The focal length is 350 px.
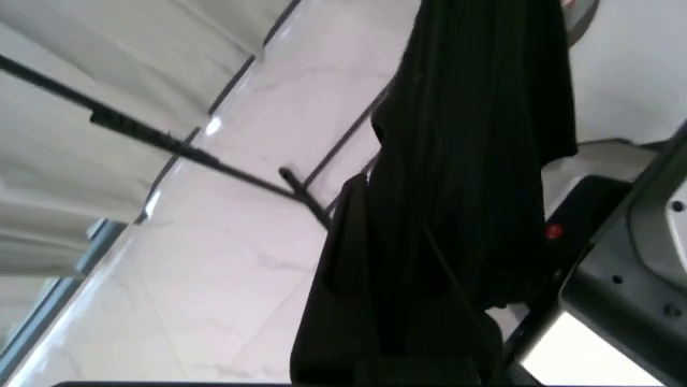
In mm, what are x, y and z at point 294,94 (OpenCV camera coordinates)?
(-191, -407, 1419)

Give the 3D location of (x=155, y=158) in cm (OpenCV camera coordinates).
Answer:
(-85.0, -16.3, 158.4)

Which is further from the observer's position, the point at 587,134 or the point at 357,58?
the point at 357,58

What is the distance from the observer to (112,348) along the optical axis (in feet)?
4.938

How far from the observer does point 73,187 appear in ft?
4.470

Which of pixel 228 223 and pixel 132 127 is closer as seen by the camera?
pixel 132 127

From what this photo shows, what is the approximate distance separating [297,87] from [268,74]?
185 mm

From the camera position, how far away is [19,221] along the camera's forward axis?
1326mm

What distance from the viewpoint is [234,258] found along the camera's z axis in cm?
133.7

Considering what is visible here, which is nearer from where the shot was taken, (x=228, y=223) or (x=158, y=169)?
(x=228, y=223)

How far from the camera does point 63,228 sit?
1.472 m

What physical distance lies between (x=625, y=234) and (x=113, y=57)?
1.526 m

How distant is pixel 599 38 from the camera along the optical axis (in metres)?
0.961

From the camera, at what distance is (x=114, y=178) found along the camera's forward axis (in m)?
1.483

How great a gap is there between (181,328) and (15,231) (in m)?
0.734

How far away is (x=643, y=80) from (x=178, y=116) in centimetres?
158.9

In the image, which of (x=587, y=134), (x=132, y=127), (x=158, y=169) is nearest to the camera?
(x=132, y=127)

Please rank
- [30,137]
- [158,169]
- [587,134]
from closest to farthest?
1. [587,134]
2. [30,137]
3. [158,169]

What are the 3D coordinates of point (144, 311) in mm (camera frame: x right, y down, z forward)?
(-843, 499, 1480)

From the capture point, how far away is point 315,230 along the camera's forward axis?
3.965 ft

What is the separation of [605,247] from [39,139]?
5.332 ft

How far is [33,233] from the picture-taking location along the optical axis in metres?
1.381

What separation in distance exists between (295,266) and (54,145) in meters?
1.006
